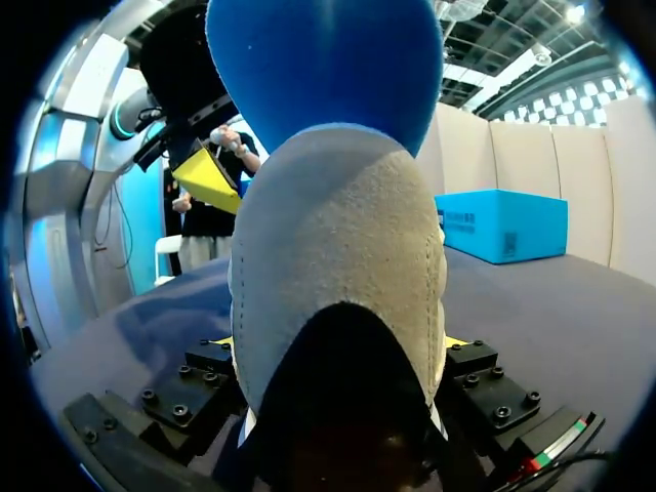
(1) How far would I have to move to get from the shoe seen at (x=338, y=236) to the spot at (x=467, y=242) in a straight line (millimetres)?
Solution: 466mm.
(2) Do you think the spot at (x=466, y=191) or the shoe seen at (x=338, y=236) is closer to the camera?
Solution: The shoe seen at (x=338, y=236).
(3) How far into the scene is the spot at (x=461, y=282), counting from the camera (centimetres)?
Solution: 27.4cm.
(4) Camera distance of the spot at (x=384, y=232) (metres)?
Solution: 0.063m.
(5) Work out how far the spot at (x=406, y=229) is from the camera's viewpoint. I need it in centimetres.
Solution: 6.4cm.
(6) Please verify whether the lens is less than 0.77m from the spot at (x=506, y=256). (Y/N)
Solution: Y.
